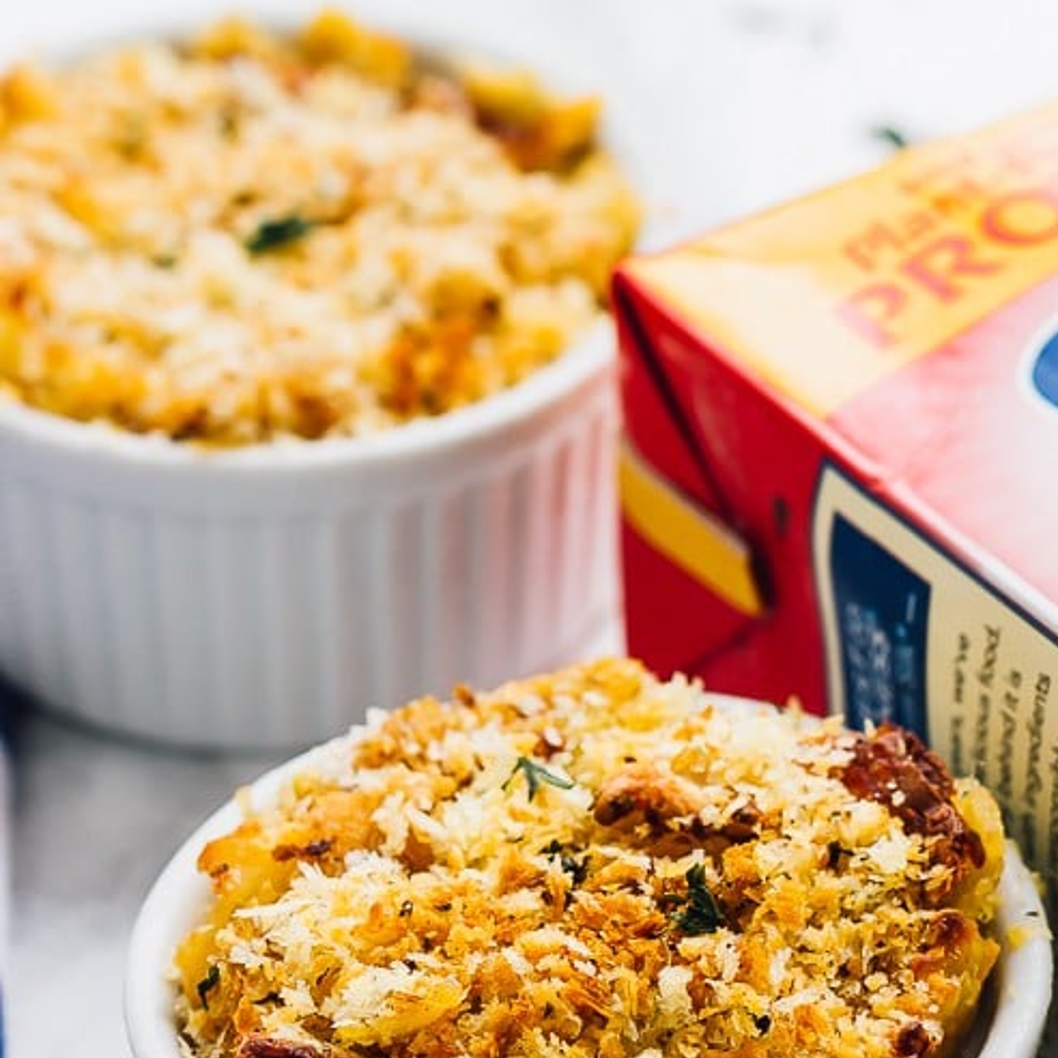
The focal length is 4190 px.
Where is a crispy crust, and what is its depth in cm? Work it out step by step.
Location: (590, 951)
Endpoints: (183, 996), (990, 912)
Size in the image = √((990 − 183)² + (996 − 912)²) = 811 px
Physical size ≈ 8.3 cm
Distance = focal length × physical size ÷ size in the image = 4190 × 8.3 ÷ 811 = 42.9 cm
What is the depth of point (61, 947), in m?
0.520
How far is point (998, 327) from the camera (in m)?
0.478
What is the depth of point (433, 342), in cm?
53.2
